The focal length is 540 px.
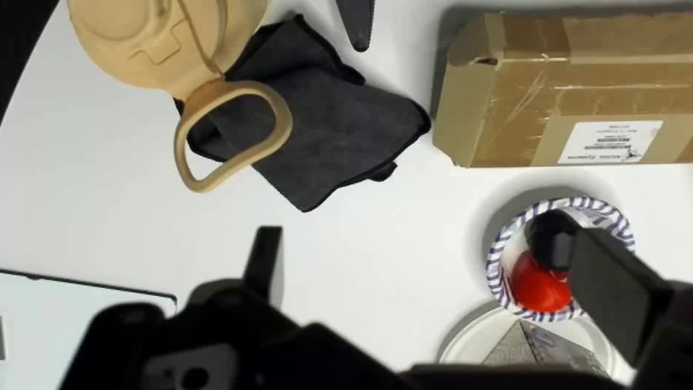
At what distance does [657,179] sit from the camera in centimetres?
55.2

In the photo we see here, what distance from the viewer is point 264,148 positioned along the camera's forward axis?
0.811 ft

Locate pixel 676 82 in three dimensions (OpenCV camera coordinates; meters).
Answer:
(0.259, -0.089, 0.434)

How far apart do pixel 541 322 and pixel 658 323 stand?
0.56 metres

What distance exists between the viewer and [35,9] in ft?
3.71

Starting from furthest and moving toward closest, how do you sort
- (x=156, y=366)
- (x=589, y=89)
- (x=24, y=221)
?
(x=24, y=221) → (x=589, y=89) → (x=156, y=366)

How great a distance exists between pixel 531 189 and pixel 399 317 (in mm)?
199

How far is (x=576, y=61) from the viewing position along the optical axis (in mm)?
412

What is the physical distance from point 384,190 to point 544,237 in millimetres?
165

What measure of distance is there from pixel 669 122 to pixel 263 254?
1.470ft

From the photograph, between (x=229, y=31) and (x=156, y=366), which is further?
(x=229, y=31)

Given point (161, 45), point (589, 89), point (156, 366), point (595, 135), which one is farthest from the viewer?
point (595, 135)

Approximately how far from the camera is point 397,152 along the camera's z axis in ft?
1.66

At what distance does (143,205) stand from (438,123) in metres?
0.30

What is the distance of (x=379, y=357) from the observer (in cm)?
63.0

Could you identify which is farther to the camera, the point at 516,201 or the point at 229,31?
the point at 516,201

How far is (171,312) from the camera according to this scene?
1.907ft

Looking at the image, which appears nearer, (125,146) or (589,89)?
(589,89)

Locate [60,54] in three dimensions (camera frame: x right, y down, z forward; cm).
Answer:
(-25.0, -12.3, 46.1)

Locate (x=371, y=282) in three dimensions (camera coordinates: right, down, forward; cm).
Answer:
(2.6, 9.4, 58.5)

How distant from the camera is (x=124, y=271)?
1.840 ft

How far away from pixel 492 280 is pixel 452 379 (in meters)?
0.49

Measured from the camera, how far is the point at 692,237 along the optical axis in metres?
0.58
